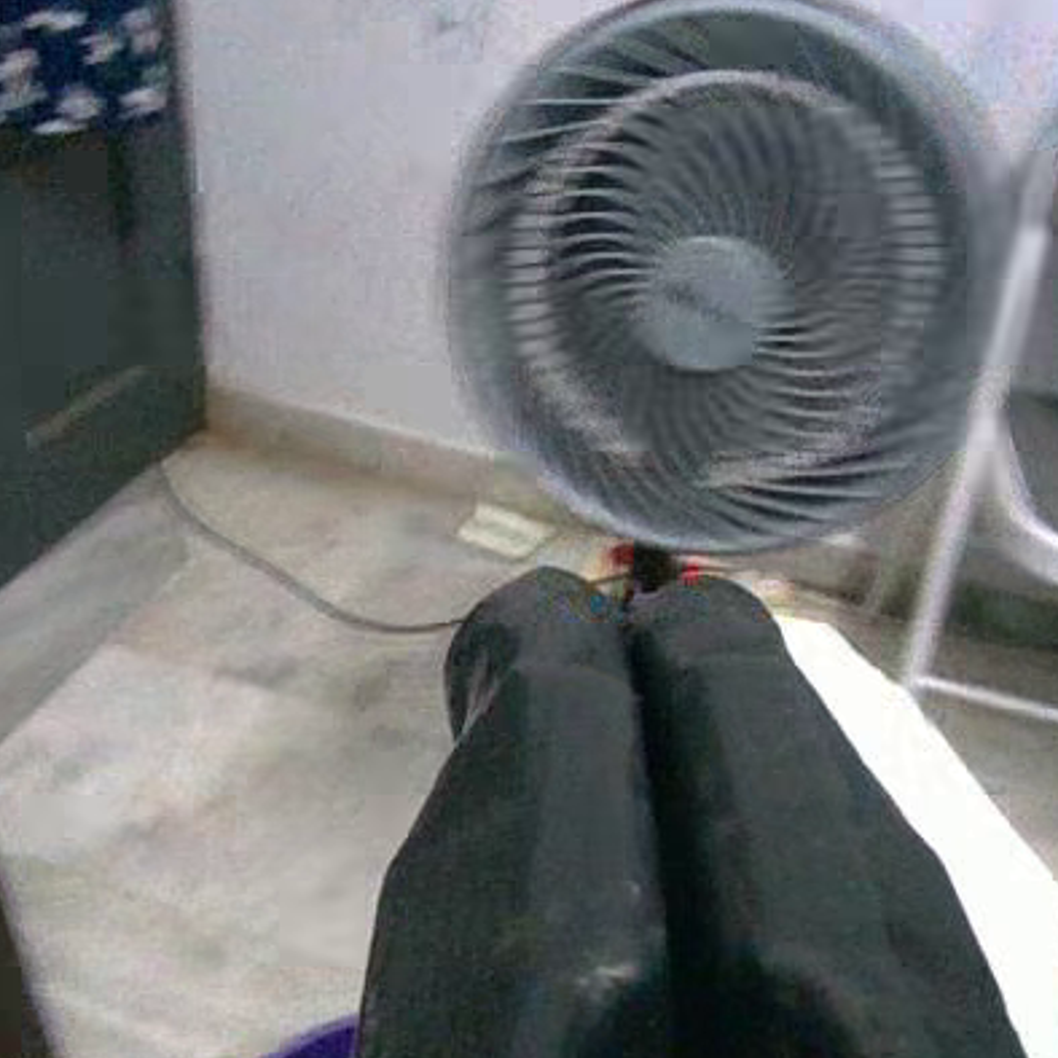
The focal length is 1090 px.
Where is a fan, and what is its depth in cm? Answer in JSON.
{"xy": [731, 224], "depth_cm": 48.8}
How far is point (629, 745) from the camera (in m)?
0.069
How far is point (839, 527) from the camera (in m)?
0.524
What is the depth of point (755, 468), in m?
0.528
